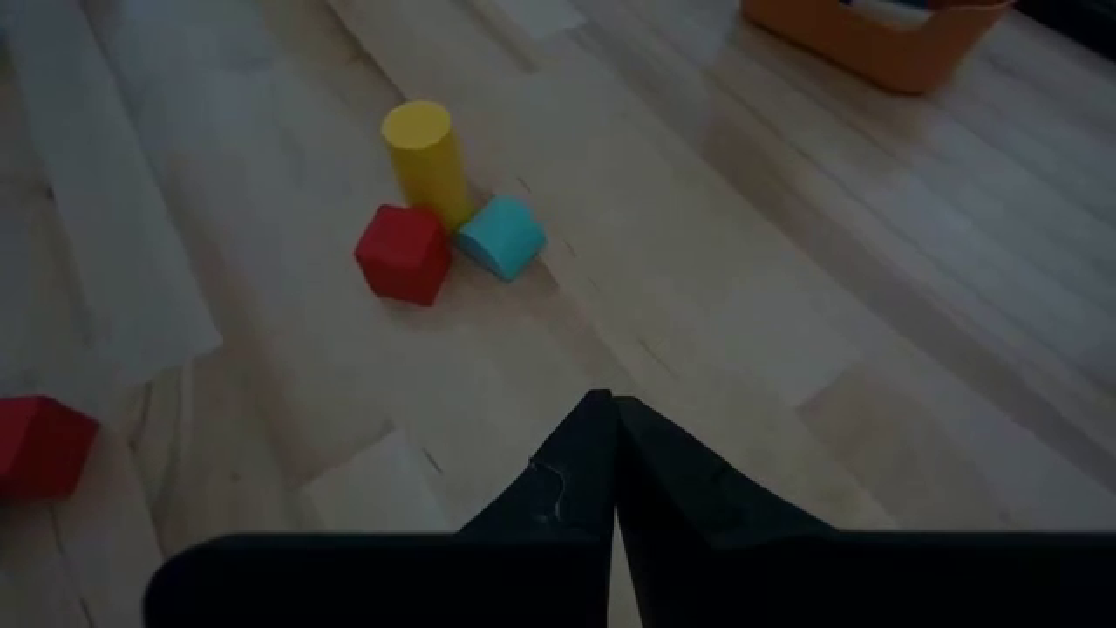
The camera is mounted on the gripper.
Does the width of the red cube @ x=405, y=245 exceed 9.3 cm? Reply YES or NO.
NO.

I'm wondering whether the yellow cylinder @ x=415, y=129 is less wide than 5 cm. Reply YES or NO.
YES.

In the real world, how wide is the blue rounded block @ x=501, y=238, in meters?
0.034 m.

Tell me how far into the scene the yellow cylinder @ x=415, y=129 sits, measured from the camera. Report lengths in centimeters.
23.4 cm.

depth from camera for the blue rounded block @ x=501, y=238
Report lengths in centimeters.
26.1 cm.

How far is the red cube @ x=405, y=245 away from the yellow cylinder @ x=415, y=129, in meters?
0.048 m.

